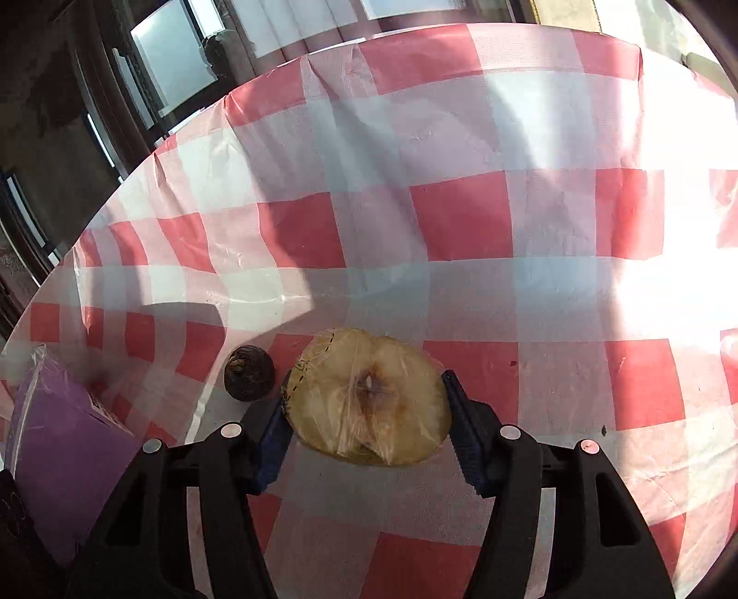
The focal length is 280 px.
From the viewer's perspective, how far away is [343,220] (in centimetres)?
17.1

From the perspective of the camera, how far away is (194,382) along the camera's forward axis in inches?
8.19

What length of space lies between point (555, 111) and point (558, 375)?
0.142 m

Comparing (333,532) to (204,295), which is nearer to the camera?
(333,532)

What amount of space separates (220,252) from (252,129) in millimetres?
105

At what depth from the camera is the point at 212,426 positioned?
0.172 metres

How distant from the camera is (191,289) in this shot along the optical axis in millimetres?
234

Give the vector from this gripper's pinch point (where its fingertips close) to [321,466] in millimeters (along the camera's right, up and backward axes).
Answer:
(-28, -50, -7)

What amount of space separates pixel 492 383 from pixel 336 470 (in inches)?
3.75

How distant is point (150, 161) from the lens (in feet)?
0.501

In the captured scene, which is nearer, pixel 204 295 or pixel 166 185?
pixel 166 185

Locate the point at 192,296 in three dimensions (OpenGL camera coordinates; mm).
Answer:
(-172, 10, -237)

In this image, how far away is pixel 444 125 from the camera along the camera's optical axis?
0.123m

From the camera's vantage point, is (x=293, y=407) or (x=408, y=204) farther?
(x=408, y=204)

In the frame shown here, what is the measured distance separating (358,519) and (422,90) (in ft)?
0.709

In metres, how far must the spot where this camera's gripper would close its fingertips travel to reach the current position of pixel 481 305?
0.088

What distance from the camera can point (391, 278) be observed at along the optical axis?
19.4cm

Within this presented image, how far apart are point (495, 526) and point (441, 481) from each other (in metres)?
0.083

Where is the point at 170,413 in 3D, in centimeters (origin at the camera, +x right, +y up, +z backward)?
(-17.6, -9.3, -19.2)

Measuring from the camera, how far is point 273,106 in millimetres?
125

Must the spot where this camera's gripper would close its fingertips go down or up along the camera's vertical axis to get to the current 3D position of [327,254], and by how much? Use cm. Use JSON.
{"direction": "up", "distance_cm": 7.2}

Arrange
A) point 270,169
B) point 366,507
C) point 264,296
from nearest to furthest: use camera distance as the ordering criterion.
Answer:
point 366,507
point 270,169
point 264,296

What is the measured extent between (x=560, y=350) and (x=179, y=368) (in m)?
0.309

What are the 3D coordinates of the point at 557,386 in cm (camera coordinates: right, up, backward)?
(9.9, -4.3, -12.4)

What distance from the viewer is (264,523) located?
11.7cm

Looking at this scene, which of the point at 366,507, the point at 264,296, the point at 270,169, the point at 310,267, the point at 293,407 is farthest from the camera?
the point at 264,296

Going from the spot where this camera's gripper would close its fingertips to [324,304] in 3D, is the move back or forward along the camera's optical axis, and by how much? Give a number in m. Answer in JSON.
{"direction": "forward", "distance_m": 0.083}
